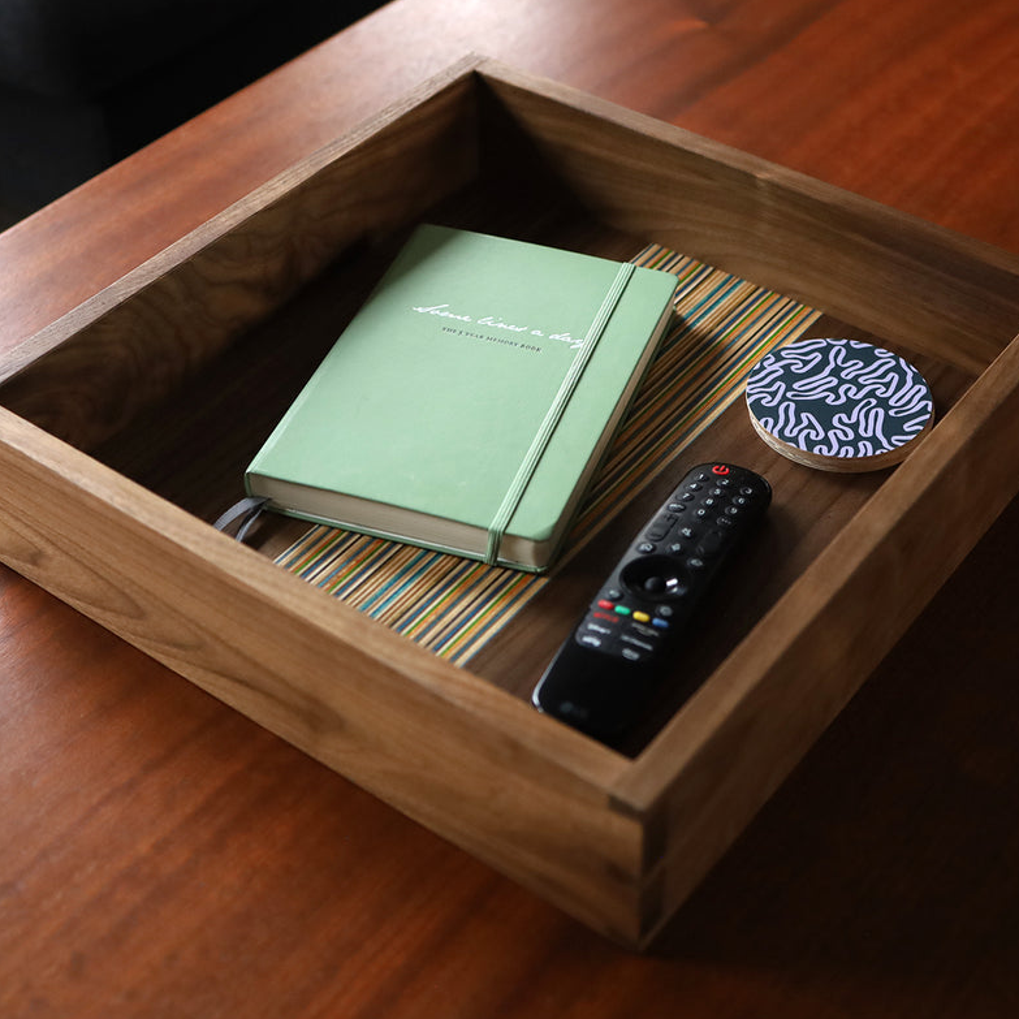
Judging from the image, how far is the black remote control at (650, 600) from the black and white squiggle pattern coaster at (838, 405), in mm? It comes to 181 mm.
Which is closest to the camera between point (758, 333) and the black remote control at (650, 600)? The black remote control at (650, 600) is closer.
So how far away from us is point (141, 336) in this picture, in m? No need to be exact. Roughly 1.17 m from the viewpoint.
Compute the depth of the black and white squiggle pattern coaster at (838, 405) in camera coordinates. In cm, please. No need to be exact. About 119 cm.
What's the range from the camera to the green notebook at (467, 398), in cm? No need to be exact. Somewhere near 118 cm.
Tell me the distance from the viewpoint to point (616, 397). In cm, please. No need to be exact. Roughly 118 cm from the viewpoint.
